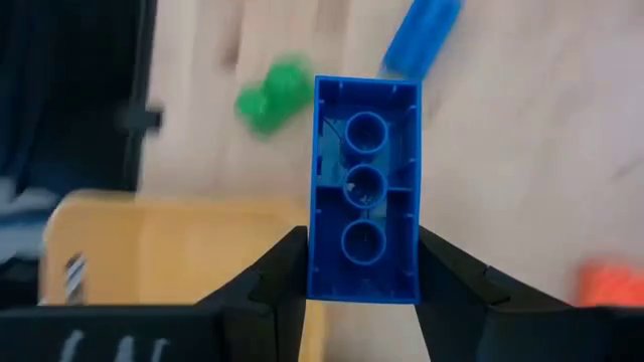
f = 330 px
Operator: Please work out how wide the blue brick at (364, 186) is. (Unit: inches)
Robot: 1.2
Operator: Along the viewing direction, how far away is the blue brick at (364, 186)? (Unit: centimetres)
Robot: 9.6
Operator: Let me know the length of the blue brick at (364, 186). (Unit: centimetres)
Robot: 6.1
